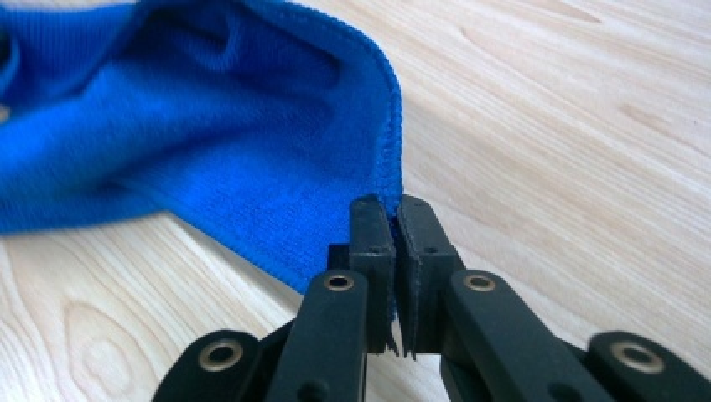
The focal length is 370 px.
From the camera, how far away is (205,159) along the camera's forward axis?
16.3cm

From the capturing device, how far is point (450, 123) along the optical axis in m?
0.17

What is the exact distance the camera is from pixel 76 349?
13.5cm

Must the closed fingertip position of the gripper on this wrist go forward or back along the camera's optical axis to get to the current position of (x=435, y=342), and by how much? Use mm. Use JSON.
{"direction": "back", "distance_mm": 35}

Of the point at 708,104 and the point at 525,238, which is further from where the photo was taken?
the point at 708,104

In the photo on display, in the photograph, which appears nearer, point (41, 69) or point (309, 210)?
point (309, 210)

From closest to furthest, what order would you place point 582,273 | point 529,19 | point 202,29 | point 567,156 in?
point 582,273, point 567,156, point 202,29, point 529,19

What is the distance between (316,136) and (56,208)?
0.12 metres

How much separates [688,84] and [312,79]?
0.591 ft

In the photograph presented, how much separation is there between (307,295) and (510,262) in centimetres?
9.9

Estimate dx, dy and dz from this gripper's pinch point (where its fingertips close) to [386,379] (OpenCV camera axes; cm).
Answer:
(0.2, 5.4, 0.9)

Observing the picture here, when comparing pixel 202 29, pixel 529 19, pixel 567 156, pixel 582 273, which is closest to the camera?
pixel 582 273

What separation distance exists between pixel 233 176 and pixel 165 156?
0.04 m

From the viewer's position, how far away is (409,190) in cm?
15.7

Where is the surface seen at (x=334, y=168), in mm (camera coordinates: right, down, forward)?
(-8, -13, 152)

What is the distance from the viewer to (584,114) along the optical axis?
0.17 metres

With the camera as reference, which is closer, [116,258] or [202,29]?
[116,258]

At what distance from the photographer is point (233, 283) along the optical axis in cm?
14.2

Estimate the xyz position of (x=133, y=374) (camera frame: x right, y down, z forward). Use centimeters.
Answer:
(-7.9, 6.2, 12.9)

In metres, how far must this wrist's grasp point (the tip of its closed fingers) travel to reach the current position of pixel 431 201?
0.05

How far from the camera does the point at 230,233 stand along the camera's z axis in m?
0.14

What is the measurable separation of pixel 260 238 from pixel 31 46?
167 millimetres

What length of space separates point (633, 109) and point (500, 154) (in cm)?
6.9

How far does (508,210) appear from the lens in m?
0.15

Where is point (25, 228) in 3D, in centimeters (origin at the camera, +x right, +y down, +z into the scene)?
(-14.5, 1.2, 16.0)

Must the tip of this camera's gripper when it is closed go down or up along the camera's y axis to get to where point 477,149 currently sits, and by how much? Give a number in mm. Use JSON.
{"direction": "up", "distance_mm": 29}

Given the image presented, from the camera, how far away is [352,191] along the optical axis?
141 mm
